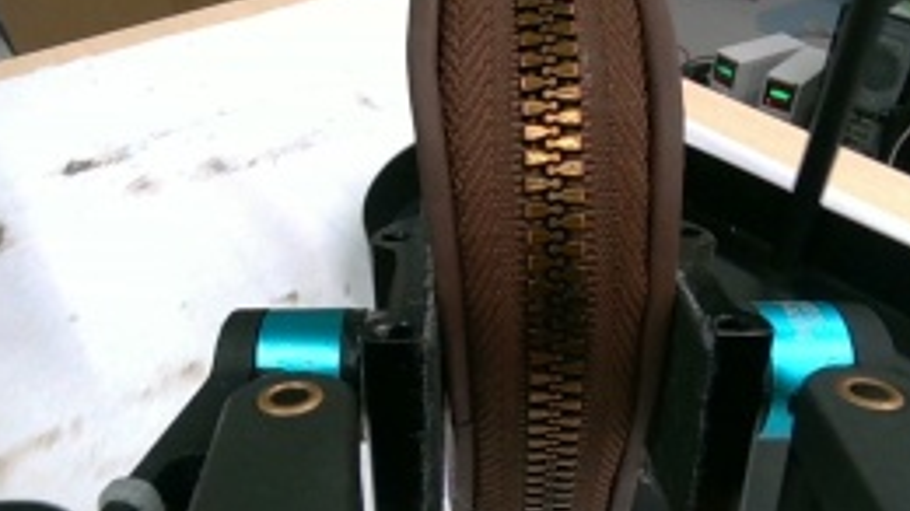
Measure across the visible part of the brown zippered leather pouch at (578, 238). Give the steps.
Physical size ~ 2.9 cm
Edges: (428, 238), (677, 238)
Size in pixels = 677 - 428 = 249 px
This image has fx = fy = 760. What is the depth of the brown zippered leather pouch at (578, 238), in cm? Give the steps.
Depth = focal length * physical size / size in pixels = 760 * 2.9 / 249 = 8.9 cm
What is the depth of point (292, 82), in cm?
46.3
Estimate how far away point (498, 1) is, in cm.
8.4
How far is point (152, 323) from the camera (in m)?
0.30
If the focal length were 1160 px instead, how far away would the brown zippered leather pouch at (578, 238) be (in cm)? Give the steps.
Depth = focal length * physical size / size in pixels = 1160 * 2.9 / 249 = 13.5 cm
